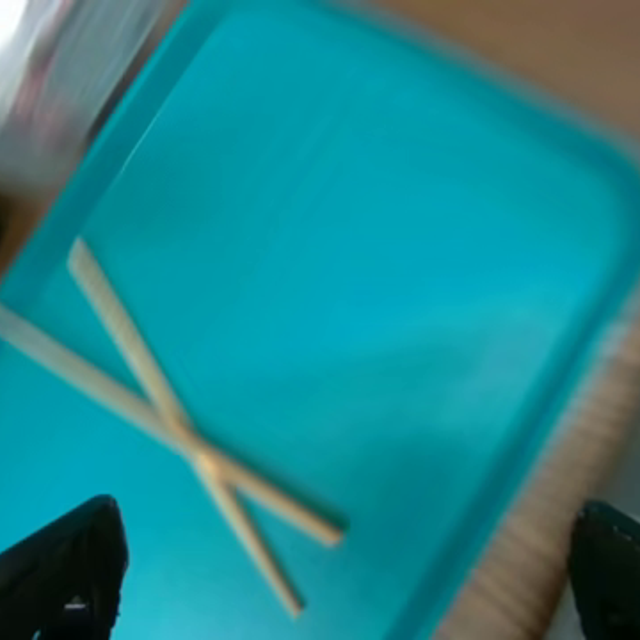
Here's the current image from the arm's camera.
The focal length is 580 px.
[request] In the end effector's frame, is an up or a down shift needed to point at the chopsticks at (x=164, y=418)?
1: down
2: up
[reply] 1
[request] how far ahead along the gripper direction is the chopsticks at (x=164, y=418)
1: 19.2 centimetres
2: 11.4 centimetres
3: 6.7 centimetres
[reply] 1
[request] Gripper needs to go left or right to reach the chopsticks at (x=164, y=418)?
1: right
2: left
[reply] 2
